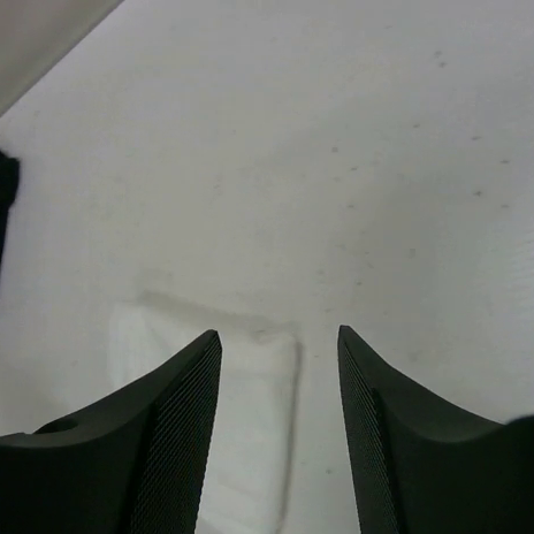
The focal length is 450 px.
1. Estimate how far the white fabric at (243, 494) sits to the left or right of the gripper tips. Give it in centimetres. Roughly is fine. Just the number. Count right as positive.
-3
2. Along the viewing direction, how far away is the white fabric at (243, 494), in centimetres? Roughly is fine. Just the number.
28
